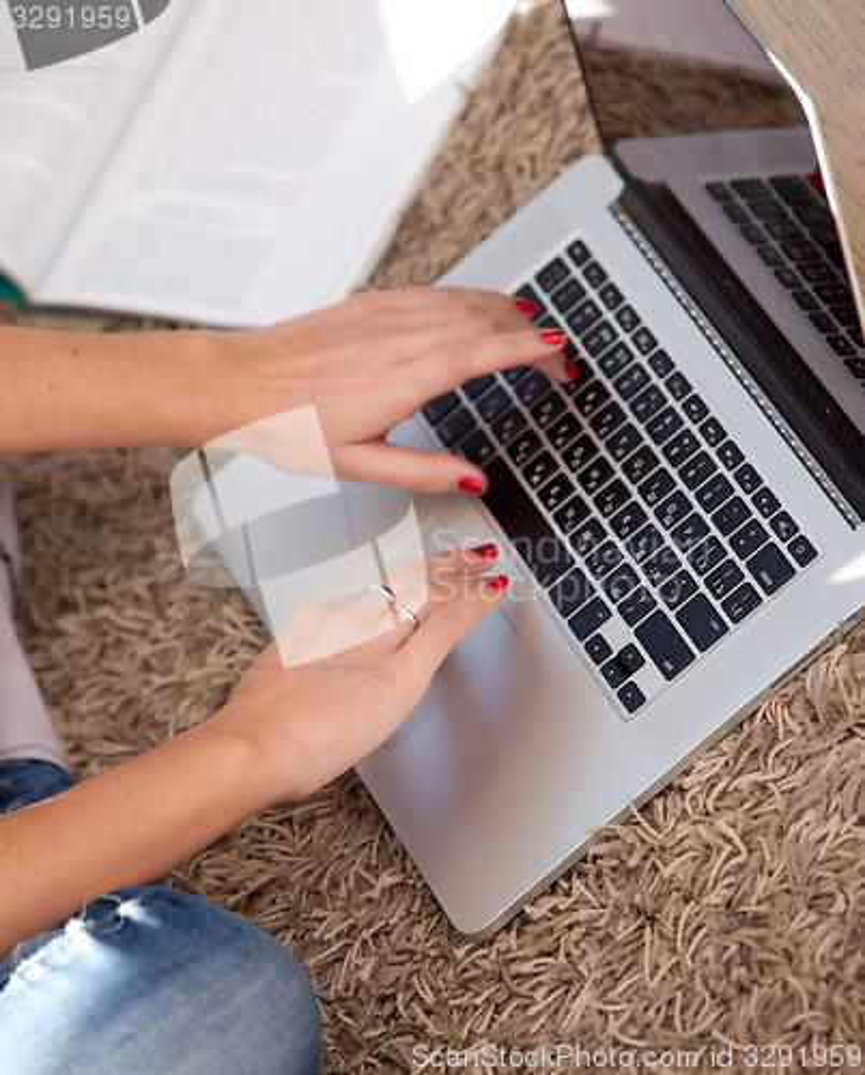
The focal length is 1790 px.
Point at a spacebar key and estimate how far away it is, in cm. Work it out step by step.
Pixel: (526, 525)
Edges: (489, 465), (558, 577)
Apparent size = √((558 − 489)² + (577 − 465)²) = 132 px
Physical size ≈ 6.9 cm
Distance from the camera = focal length × physical size / apparent size = 1790 × 6.9 / 132 = 93.6 cm
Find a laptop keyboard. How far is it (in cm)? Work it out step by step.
Pixel: (620, 489)
Edges: (521, 287), (702, 652)
Apparent size = √((702 − 521)² + (652 − 287)²) = 407 px
Physical size ≈ 21.0 cm
Distance from the camera = focal length × physical size / apparent size = 1790 × 21.0 / 407 = 92.4 cm
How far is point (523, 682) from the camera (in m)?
0.913
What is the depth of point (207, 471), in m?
1.043
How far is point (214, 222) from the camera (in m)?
1.126
